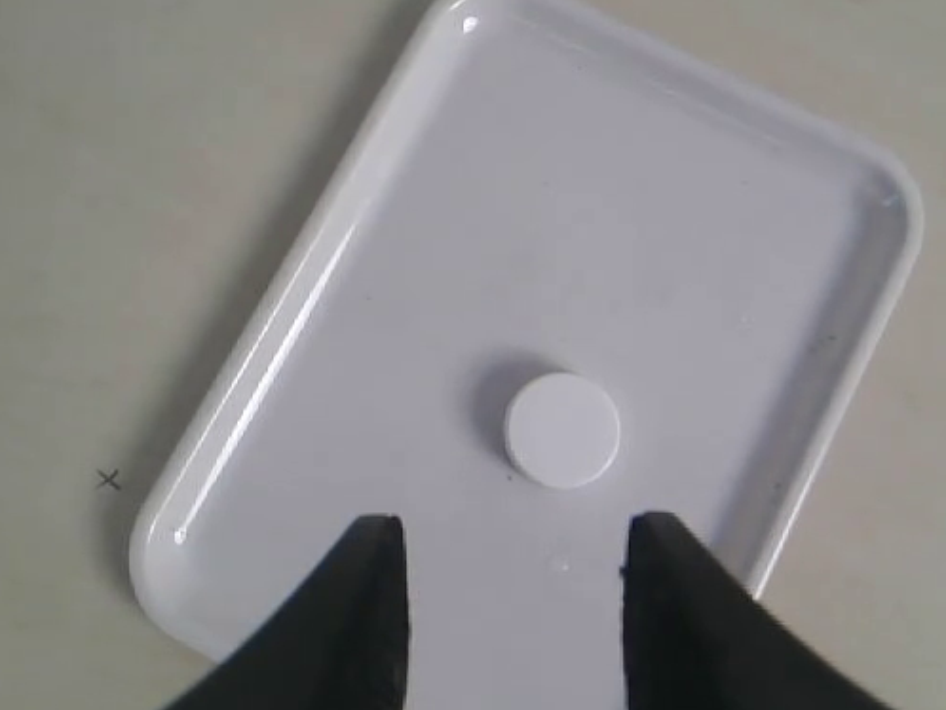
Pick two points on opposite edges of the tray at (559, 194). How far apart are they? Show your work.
Actual span ≈ 19.7 cm
Opposite edges: (288, 260), (784, 536)
Span in pixels = sqrt((784 - 288)^2 + (536 - 260)^2) = 568 px
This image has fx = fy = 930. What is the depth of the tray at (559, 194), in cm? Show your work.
Distance from the camera = focal length * actual span / span in pixels = 930 * 19.7 / 568 = 32.3 cm
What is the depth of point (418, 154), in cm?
34.8
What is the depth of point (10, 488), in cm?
33.0
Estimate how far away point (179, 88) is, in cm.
35.3
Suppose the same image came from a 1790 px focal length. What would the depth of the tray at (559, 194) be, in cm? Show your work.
Distance from the camera = focal length * actual span / span in pixels = 1790 * 19.7 / 568 = 62.1 cm
